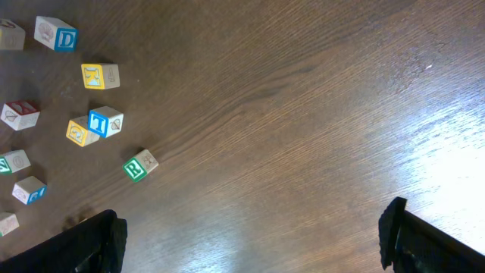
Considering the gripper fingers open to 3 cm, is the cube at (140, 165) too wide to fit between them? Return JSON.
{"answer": true}

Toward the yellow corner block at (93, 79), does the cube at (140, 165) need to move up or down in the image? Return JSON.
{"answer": "up"}

